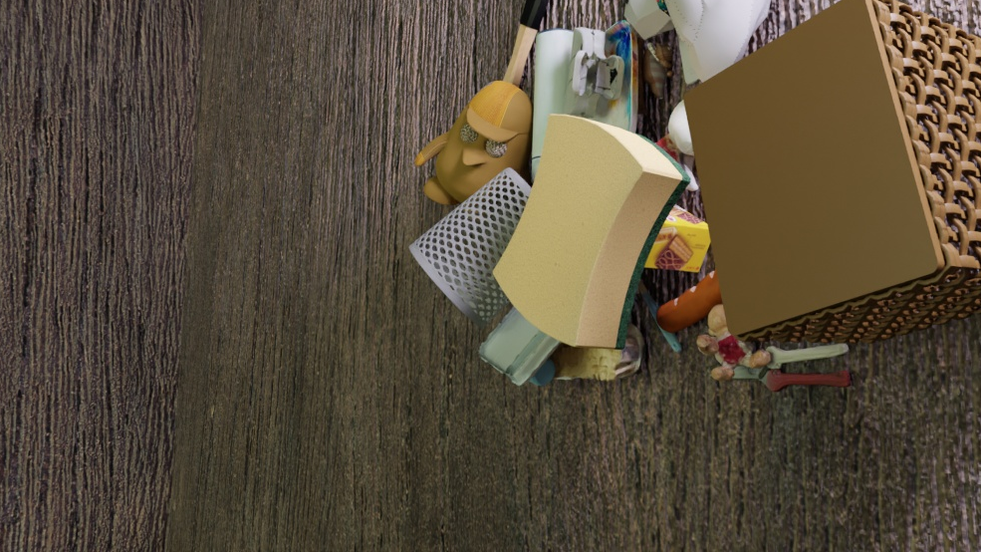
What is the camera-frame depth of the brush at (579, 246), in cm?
109.2
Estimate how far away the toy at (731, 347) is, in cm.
104.3
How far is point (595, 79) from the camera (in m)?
1.21
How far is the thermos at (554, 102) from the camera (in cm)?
135.3
